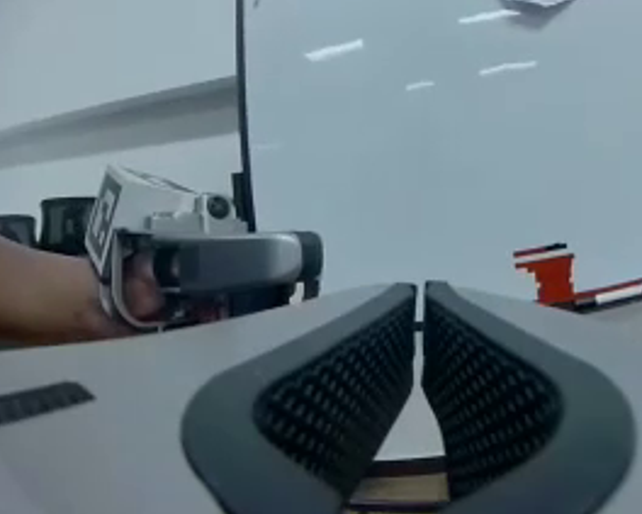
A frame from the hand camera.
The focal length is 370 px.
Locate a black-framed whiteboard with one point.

502,132

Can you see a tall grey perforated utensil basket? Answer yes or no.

No

